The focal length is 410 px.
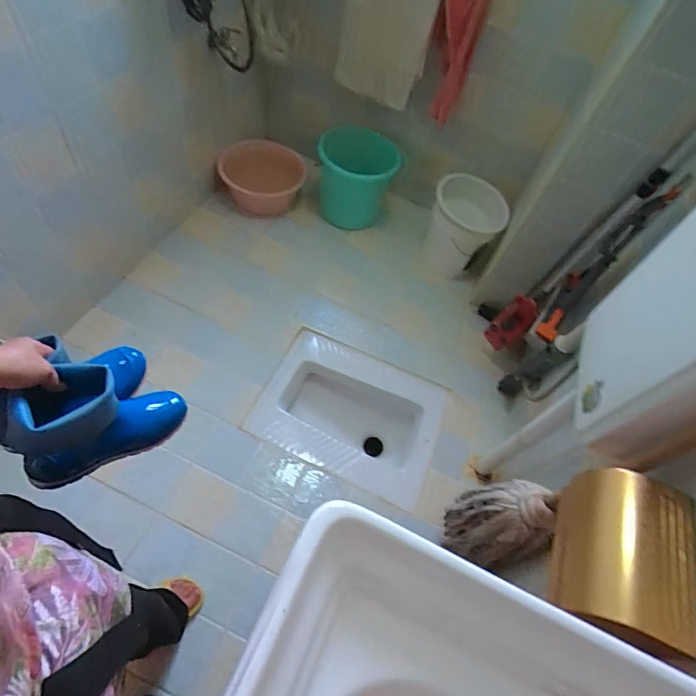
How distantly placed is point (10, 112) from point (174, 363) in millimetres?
737

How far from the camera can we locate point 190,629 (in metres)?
0.965

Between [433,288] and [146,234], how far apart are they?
1.127 m

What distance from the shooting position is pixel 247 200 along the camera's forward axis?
5.372 feet

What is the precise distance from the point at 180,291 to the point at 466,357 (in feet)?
3.530

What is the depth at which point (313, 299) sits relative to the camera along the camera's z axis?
1.606m

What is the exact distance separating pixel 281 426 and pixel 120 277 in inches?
29.11

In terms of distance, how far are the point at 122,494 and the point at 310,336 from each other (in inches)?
29.36

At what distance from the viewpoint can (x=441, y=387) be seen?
4.738 ft

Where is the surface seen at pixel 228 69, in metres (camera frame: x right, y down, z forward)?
(-0.370, -0.859, 1.274)

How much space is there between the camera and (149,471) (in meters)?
1.139

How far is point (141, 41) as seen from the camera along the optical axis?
1046 millimetres

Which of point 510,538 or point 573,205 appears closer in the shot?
point 510,538

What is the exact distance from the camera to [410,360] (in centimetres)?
153.4

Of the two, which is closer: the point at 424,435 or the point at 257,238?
the point at 424,435

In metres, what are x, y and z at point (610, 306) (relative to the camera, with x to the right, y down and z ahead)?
(0.564, -0.088, 0.885)

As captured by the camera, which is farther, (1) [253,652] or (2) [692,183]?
(2) [692,183]

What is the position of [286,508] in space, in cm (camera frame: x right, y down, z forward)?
(-17.3, 45.2, 116.0)

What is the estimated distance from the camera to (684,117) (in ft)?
3.397

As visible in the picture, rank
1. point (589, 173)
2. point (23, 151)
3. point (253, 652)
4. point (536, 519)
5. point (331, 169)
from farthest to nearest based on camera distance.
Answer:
point (331, 169) > point (589, 173) > point (23, 151) > point (536, 519) > point (253, 652)

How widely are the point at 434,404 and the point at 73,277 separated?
121.6 centimetres

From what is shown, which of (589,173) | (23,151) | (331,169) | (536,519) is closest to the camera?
(536,519)

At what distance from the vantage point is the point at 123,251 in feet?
4.555
